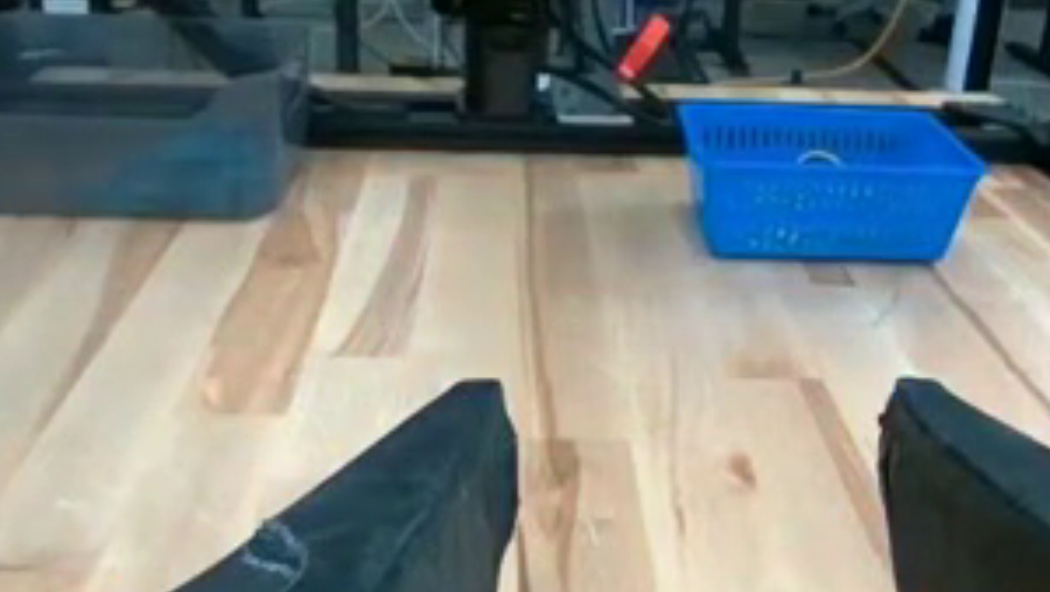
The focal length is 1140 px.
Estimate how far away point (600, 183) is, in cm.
70.4
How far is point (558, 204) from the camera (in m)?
0.668
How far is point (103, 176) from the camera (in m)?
0.602
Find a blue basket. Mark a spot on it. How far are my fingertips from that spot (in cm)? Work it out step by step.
Where the fingertips would meet: pixel (717, 438), depth: about 10.9 cm
Blue basket: pixel (834, 183), depth: about 58.1 cm
Forward = object depth - fingertip depth = 58.1 - 10.9 = 47.2 cm
Right of the fingertips: about 10.5 cm
Down from the fingertips: about -4.9 cm
Straight-line distance = sqrt(forward^2 + right^2 + down^2) = sqrt(47.2^2 + 10.5^2 + (-4.9)^2) = 48.6 cm
